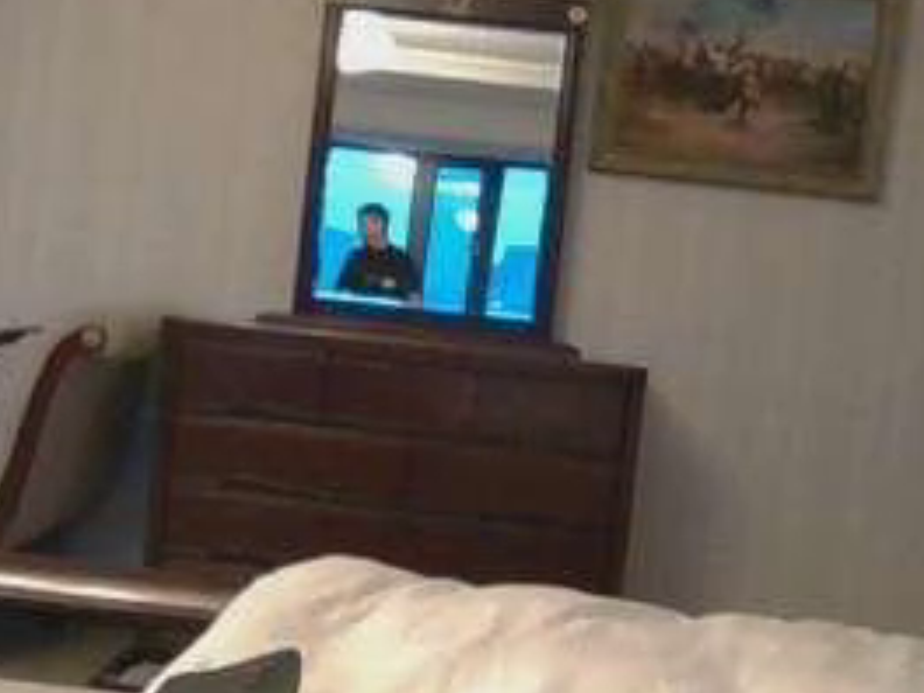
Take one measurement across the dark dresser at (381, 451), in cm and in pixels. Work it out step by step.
Physical size ≈ 112.0 cm
Edge pixels: (162, 438), (633, 468)
Apparent size = sqrt((633 - 162)^2 + (468 - 438)^2) = 472 px
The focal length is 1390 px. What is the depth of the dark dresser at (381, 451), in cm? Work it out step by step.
Distance = focal length * physical size / apparent size = 1390 * 112.0 / 472 = 329.8 cm
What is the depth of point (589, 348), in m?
3.787
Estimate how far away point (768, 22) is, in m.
3.761
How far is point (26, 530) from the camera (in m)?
3.115
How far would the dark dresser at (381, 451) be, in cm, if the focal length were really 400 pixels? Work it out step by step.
Distance = focal length * physical size / apparent size = 400 * 112.0 / 472 = 94.9 cm
